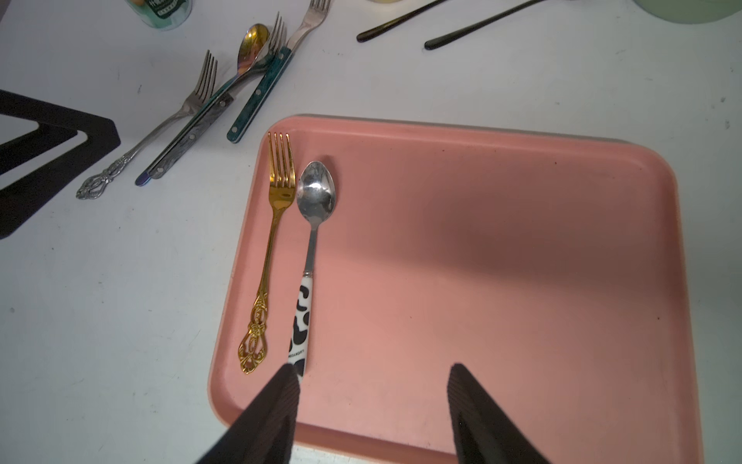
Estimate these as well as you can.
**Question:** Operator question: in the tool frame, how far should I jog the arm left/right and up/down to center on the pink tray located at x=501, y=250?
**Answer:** 116 millimeters to the right, 33 millimeters down

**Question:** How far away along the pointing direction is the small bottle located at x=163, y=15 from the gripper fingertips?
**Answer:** 311 millimeters

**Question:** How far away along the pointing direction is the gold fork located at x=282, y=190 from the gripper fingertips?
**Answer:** 185 millimeters

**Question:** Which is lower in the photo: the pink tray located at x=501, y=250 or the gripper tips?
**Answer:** the gripper tips

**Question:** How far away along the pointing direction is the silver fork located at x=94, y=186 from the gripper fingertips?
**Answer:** 206 millimeters

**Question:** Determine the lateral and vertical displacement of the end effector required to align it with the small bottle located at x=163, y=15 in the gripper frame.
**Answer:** 246 millimeters to the left, 161 millimeters up

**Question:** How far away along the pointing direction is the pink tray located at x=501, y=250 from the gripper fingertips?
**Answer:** 141 millimeters

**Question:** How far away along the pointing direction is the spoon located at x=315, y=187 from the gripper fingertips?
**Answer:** 170 millimeters

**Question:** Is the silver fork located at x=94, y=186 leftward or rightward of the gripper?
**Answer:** left

